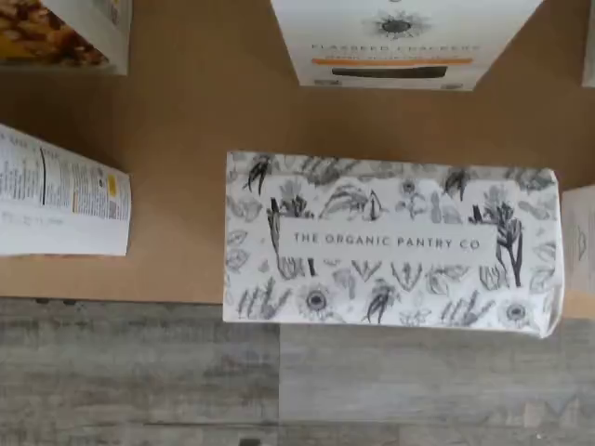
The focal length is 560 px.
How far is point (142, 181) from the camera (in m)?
0.395
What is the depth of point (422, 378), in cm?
45.2
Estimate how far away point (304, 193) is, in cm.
20.3
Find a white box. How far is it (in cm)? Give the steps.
Position in the image: (375, 44)
Endpoints: (286, 45), (506, 45)
Size in pixels = 506 - 286 = 220 px
Real size ≈ 11.7 cm
Distance from the camera = focal length * real size / size in pixels = 560 * 11.7 / 220 = 29.8 cm
